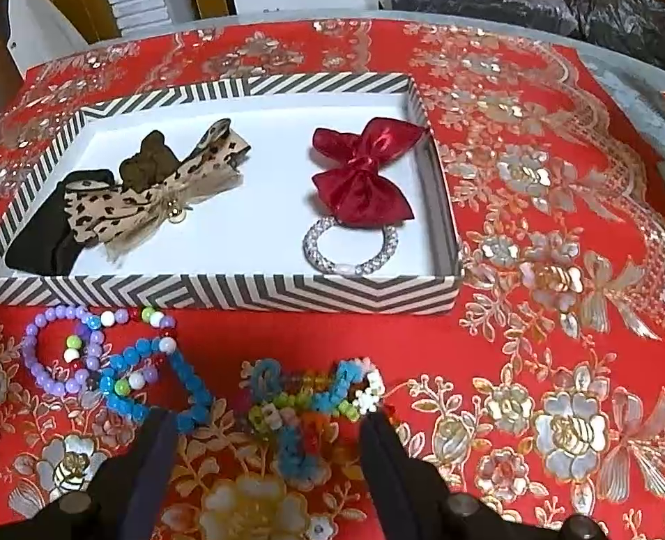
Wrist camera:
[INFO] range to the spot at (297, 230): 28 cm.
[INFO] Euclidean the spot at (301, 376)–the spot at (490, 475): 11 cm.
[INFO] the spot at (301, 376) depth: 22 cm.
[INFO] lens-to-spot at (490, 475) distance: 18 cm.
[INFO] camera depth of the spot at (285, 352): 23 cm.
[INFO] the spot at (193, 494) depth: 18 cm.
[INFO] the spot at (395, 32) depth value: 51 cm.
